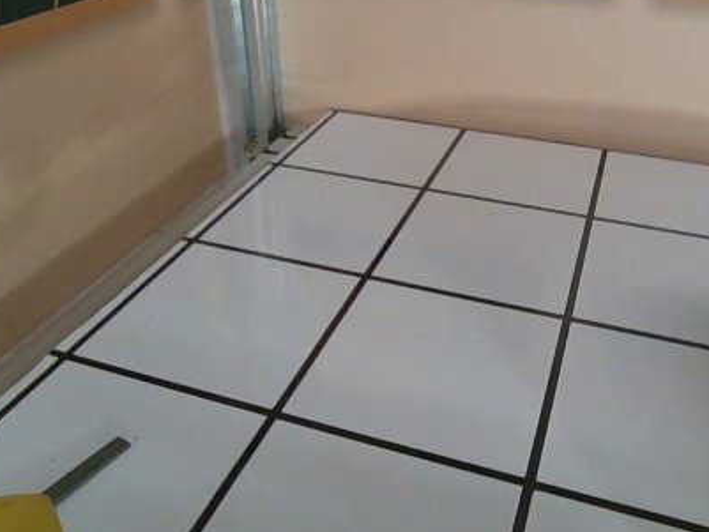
[INFO] the spot at pixel x=145, y=396 z distance from camera: 28.2 centimeters
[INFO] the spot at pixel x=404, y=324 z distance from camera: 31.7 centimeters
[INFO] the spot at pixel x=564, y=149 z distance from camera: 47.0 centimeters
[INFO] the spot at pixel x=202, y=85 z distance from camera: 49.8 centimeters
[INFO] the spot at pixel x=142, y=161 z distance from camera: 44.6 centimeters
[INFO] the spot at pixel x=297, y=492 z distance from camera: 24.1 centimeters
[INFO] measured depth of the spot at pixel x=48, y=144: 37.6 centimeters
